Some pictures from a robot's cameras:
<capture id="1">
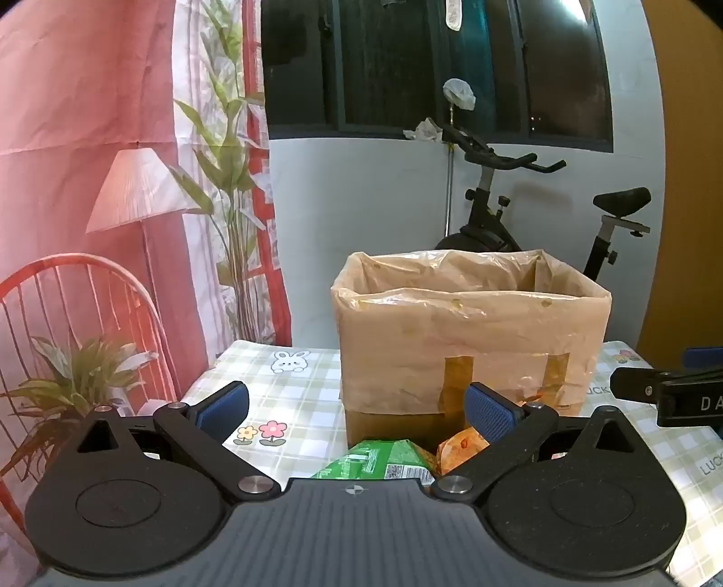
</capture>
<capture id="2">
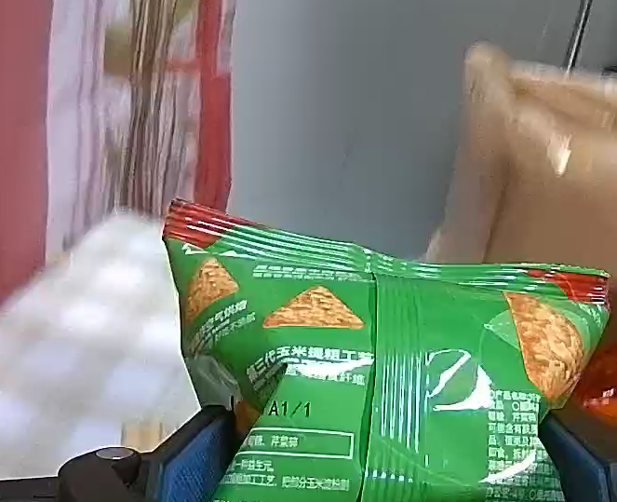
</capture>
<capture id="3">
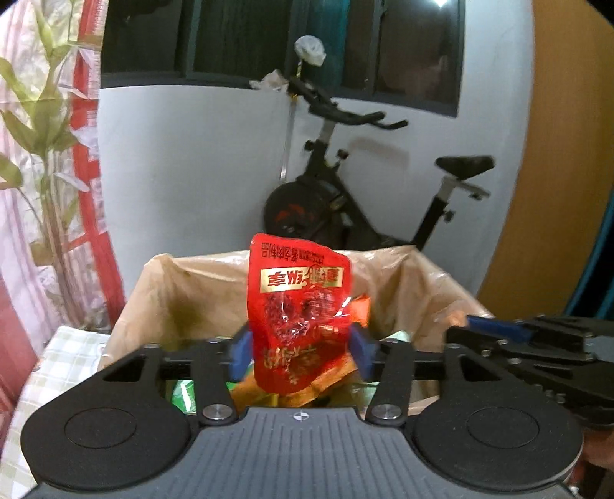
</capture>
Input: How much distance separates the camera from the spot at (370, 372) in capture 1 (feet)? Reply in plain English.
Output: The distance between the lens and the spot at (370, 372) in capture 1 is 1.1 ft.
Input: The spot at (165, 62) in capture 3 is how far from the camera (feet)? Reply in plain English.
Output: The camera's distance to the spot at (165, 62) in capture 3 comes out to 3.1 ft.
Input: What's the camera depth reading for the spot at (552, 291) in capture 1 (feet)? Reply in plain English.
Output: The camera sees the spot at (552, 291) in capture 1 at a depth of 1.3 ft.
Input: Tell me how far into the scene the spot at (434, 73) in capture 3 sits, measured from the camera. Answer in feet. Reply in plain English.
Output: The spot at (434, 73) in capture 3 appears at a camera distance of 3.6 ft.
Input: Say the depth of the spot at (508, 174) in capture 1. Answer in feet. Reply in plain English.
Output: The camera sees the spot at (508, 174) in capture 1 at a depth of 4.9 ft.
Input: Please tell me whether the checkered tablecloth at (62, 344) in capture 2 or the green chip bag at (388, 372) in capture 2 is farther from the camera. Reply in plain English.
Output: Of the pair the checkered tablecloth at (62, 344) in capture 2 and the green chip bag at (388, 372) in capture 2, the one farther out is the checkered tablecloth.
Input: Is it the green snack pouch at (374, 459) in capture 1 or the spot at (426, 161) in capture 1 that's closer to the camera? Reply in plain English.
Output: Comparing how far the green snack pouch at (374, 459) in capture 1 and the spot at (426, 161) in capture 1 are from the camera, the nearer is the green snack pouch at (374, 459) in capture 1.
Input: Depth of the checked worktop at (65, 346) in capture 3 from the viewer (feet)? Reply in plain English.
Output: The checked worktop at (65, 346) in capture 3 has a depth from the camera of 1.2 ft.
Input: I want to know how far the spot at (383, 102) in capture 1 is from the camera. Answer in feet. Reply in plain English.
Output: Along the camera's viewing axis, the spot at (383, 102) in capture 1 is 5.1 ft out.
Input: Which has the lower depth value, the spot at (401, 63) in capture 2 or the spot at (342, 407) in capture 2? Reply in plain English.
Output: From the camera's viewpoint, the closer of the spot at (401, 63) in capture 2 and the spot at (342, 407) in capture 2 is the spot at (342, 407) in capture 2.
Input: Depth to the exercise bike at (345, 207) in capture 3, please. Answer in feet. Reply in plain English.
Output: The exercise bike at (345, 207) in capture 3 lies at roughly 4.2 ft from the camera.
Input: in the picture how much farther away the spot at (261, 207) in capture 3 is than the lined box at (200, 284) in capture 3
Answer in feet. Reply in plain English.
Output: The depth of the spot at (261, 207) in capture 3 minus the depth of the lined box at (200, 284) in capture 3 comes out to 4.3 ft.
